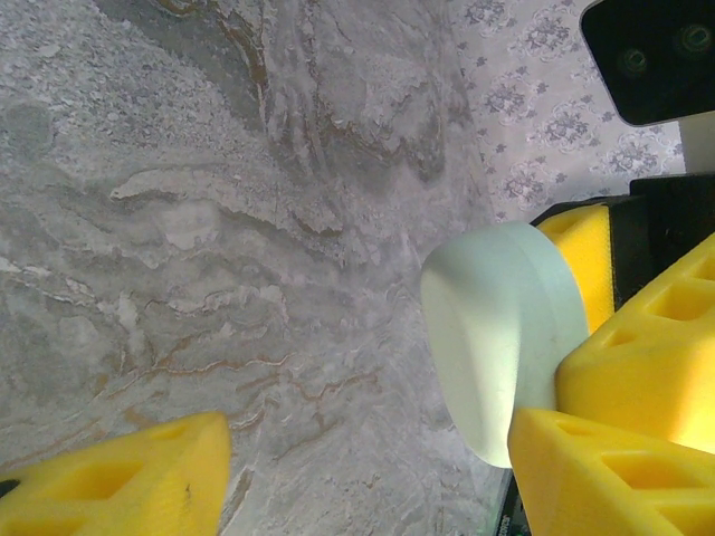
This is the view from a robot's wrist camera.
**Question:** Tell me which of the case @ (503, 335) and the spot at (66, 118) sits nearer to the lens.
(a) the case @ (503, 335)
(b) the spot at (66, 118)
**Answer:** a

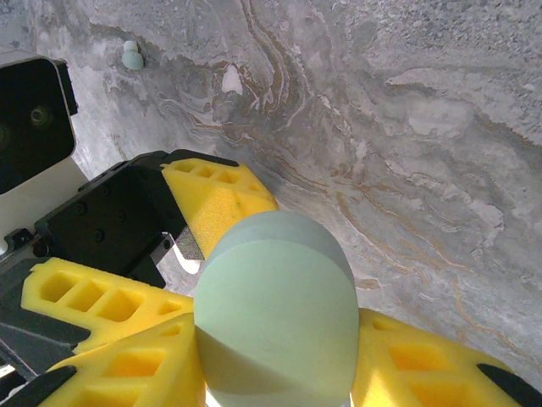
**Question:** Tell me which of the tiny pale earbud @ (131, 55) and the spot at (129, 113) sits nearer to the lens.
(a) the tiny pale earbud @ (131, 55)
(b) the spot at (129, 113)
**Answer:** a

